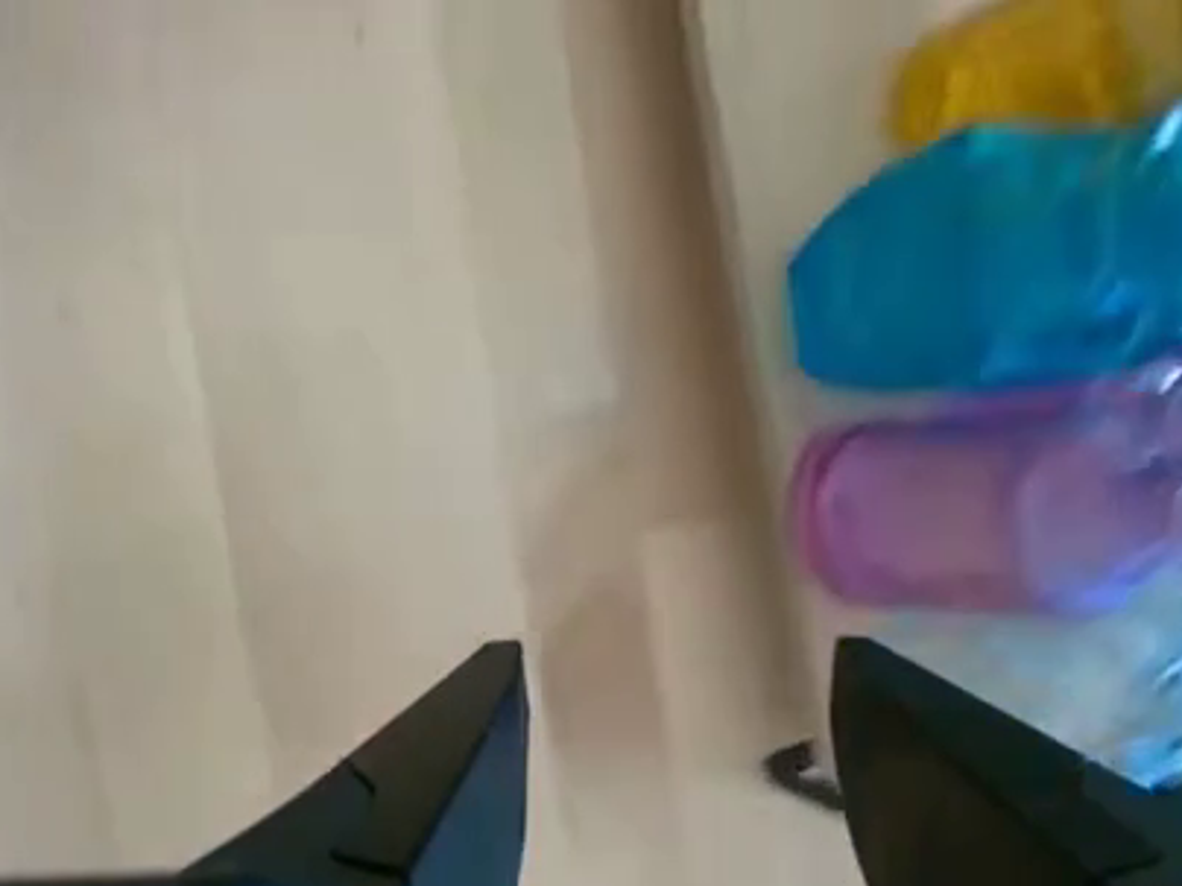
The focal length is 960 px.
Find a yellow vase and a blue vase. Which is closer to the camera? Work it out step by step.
Yellow vase: pixel (1040, 59), depth ≈ 32.5 cm
Blue vase: pixel (1040, 258), depth ≈ 24.1 cm
Depths: 24.1 < 32.5
Answer: blue vase
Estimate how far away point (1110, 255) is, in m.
0.24
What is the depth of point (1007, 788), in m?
0.07
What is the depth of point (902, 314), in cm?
26.9
